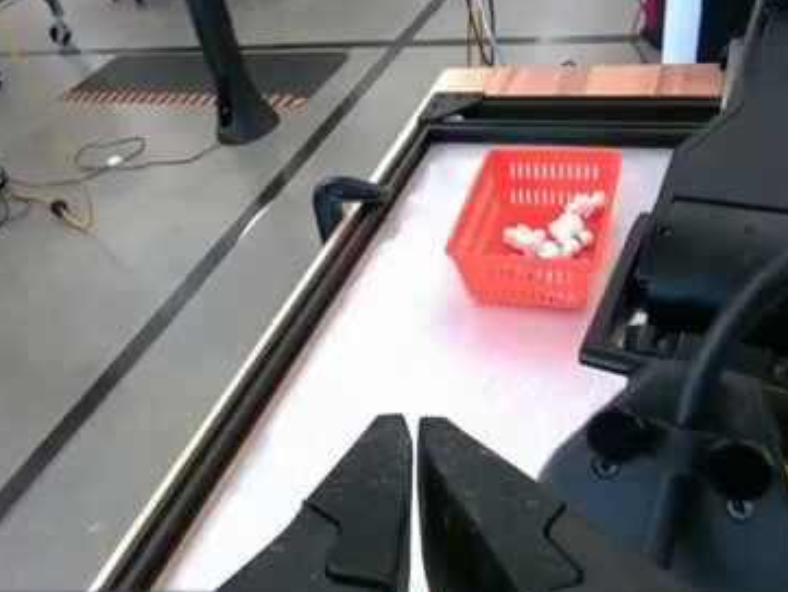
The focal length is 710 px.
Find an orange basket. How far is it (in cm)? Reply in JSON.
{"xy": [533, 178], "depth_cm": 62.1}
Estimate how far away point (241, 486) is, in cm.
48.8
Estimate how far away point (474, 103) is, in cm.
79.8
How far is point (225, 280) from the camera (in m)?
2.197
